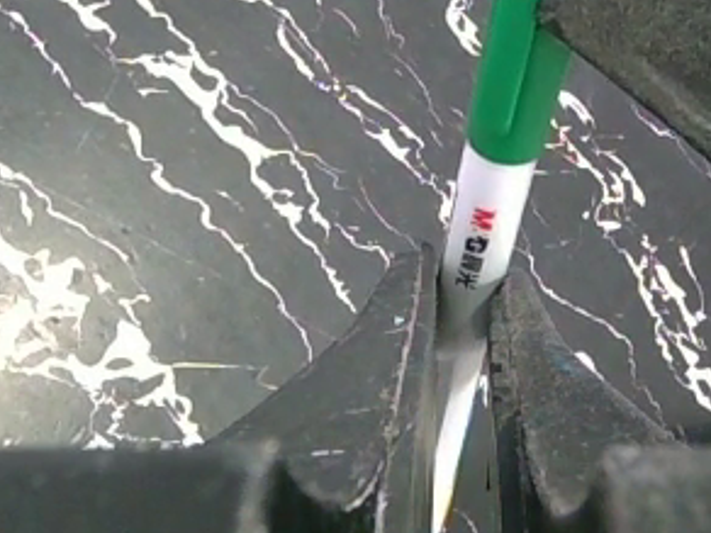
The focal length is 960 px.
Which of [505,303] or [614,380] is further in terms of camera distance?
[614,380]

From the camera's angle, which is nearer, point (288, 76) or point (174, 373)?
point (174, 373)

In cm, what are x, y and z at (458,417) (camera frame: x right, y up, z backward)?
(1.7, -2.5, -16.1)

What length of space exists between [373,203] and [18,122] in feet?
0.477

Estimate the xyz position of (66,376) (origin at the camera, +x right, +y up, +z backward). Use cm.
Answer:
(-9.4, -3.5, -33.4)

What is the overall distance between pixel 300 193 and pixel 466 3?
0.526ft

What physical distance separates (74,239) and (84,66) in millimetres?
70

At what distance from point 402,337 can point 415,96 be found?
13.80 inches

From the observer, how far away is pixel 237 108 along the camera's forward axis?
0.400 m

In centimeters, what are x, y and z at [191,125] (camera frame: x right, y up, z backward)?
(-6.4, 5.7, -38.7)

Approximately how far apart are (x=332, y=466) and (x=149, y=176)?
1.010ft

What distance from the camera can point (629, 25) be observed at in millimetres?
103

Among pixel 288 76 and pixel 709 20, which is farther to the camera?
pixel 288 76

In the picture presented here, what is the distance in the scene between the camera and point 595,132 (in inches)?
19.92

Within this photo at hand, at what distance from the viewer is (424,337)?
0.124 m

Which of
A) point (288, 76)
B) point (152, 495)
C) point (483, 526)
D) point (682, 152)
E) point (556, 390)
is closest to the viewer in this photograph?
point (152, 495)

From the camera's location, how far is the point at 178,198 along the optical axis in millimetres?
375

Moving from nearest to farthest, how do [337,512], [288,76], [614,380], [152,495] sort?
1. [152,495]
2. [337,512]
3. [288,76]
4. [614,380]

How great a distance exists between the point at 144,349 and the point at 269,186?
85 mm

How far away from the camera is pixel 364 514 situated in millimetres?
69

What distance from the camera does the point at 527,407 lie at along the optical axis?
9.1 cm

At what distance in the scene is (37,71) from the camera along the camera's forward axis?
1.191 feet

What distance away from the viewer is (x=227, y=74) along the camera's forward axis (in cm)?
40.4
